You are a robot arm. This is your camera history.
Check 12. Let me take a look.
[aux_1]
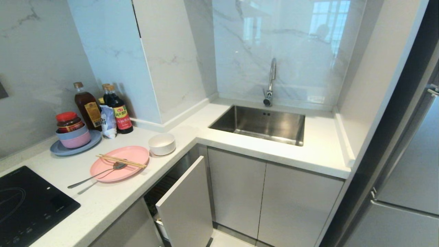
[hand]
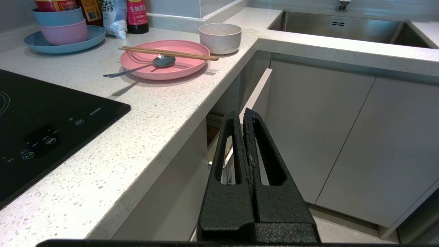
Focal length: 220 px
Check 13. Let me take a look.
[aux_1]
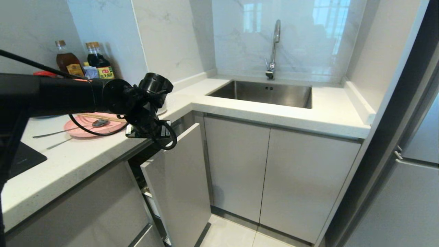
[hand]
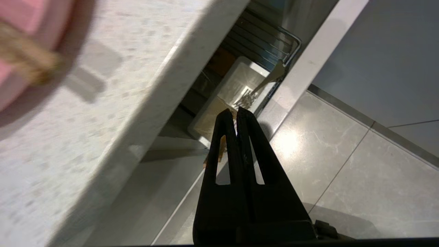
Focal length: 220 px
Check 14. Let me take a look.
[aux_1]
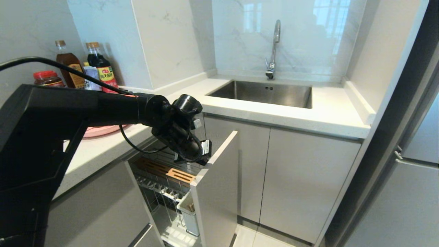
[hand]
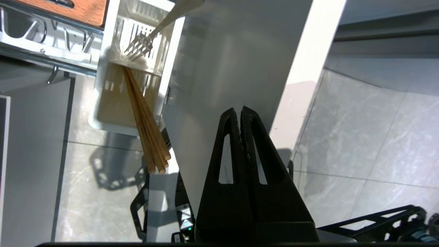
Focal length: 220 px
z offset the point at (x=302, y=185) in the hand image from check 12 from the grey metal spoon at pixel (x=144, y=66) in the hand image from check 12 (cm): 55.1
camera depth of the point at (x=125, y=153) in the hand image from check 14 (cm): 93.4
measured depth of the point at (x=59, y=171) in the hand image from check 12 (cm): 27.1
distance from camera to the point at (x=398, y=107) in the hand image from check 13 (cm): 60.3
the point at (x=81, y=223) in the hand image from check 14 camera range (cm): 97.7
